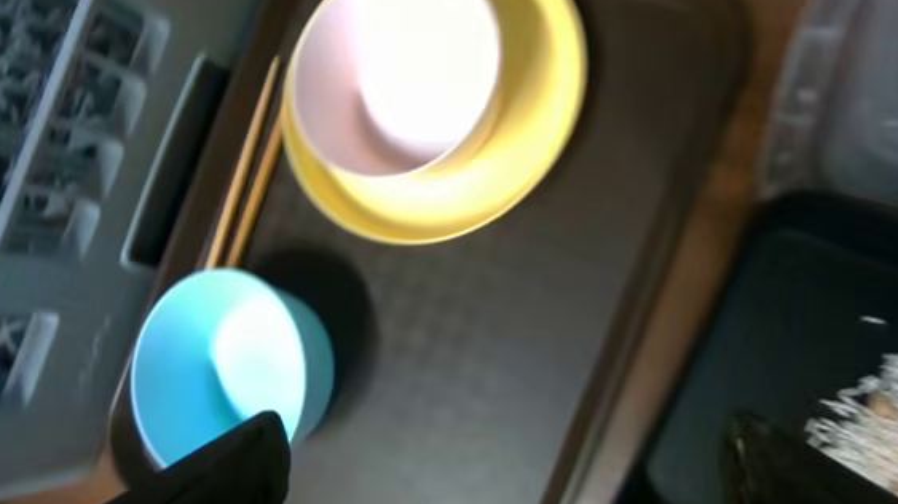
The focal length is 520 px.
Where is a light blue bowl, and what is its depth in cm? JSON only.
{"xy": [233, 358], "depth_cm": 33.2}
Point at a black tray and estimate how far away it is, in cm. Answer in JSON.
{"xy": [842, 267], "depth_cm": 24.4}
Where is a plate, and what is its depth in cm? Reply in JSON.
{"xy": [425, 206], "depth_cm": 30.6}
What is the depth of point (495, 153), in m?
0.297
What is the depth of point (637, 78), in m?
0.281
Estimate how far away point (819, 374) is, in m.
0.242
